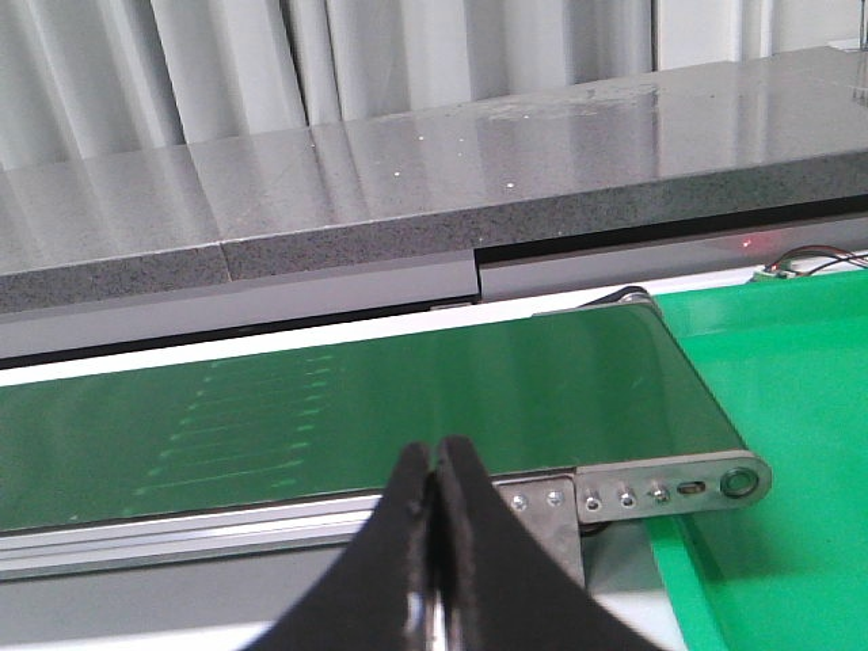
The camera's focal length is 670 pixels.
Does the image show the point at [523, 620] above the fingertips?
No.
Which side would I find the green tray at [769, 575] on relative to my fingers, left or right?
Right.
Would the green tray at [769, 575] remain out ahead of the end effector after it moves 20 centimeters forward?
No.
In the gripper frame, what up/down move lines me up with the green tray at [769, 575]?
Down: 15.1 centimeters.
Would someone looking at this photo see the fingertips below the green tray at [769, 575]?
No.
